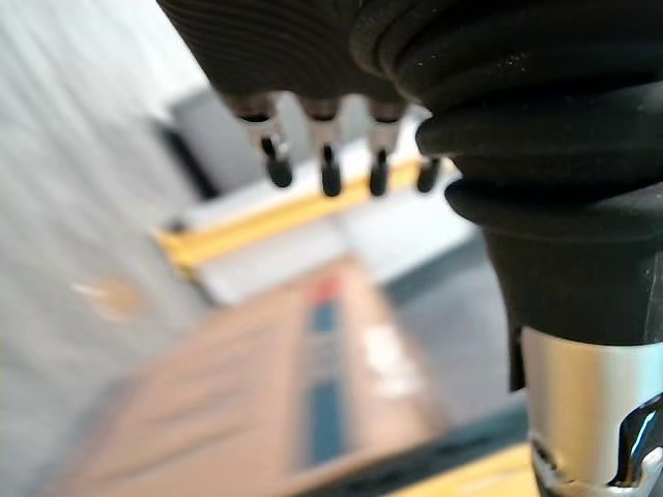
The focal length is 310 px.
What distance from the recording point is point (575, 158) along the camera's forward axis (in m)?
0.046

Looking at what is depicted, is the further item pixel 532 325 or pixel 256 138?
pixel 256 138

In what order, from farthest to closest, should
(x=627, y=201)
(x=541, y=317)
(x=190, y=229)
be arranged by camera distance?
(x=190, y=229) > (x=541, y=317) > (x=627, y=201)

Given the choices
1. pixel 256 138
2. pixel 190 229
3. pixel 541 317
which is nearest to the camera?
pixel 541 317

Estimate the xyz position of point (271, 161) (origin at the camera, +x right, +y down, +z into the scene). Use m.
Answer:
(-0.031, -0.043, 0.140)

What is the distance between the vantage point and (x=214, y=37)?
0.071 metres

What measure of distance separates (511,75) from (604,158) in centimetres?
1.8

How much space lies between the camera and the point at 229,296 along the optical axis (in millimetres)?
1139

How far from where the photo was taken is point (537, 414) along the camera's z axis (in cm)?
7.8

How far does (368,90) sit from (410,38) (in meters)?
0.030

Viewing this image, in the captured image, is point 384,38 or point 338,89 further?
point 338,89

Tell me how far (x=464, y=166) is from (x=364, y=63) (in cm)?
3.0

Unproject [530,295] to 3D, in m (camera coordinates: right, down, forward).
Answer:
(0.040, 0.008, 0.066)

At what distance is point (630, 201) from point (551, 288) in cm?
2.2

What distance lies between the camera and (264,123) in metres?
0.116

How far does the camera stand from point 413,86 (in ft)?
0.204

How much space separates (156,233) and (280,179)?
0.987 m

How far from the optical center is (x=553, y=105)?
0.046 meters

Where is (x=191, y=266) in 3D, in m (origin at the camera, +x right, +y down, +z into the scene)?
(-0.510, 0.030, 1.070)

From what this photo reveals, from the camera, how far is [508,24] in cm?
4.5

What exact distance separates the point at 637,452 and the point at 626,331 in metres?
0.031

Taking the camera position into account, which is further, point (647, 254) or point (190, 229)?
point (190, 229)

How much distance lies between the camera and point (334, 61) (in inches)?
2.98
